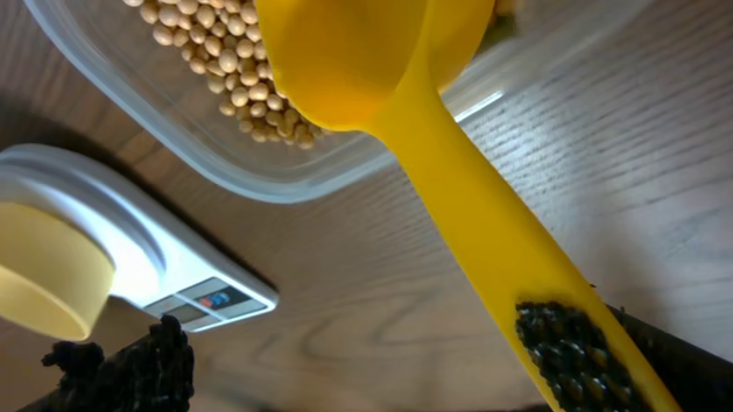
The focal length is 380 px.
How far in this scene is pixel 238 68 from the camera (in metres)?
0.132

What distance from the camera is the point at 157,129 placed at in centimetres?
12.9

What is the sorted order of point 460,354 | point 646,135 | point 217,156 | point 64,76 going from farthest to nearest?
point 460,354, point 64,76, point 646,135, point 217,156

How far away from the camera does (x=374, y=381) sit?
16.19 inches

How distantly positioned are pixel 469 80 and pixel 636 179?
0.435 feet

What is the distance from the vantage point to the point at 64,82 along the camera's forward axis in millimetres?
223

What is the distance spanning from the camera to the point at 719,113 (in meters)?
0.153

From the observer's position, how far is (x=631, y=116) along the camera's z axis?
0.162 m

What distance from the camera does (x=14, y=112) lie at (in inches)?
9.92

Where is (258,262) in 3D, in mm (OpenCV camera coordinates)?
(-88, 46, 306)

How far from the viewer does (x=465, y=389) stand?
0.375 metres

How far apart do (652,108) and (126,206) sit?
304mm

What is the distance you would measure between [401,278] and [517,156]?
5.05 inches

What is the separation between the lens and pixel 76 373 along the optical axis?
0.065 m

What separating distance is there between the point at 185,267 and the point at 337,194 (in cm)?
14.8

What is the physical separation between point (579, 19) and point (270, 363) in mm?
460

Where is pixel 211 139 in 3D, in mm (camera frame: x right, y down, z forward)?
(-56, -24, 137)

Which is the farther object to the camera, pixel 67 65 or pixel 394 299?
pixel 394 299

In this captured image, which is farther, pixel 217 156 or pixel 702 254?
pixel 702 254

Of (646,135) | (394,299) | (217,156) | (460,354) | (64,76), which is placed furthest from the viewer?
(460,354)

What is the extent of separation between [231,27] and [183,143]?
43 millimetres

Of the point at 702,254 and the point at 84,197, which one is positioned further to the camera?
the point at 84,197

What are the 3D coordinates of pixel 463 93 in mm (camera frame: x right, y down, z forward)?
(26, -30, 100)
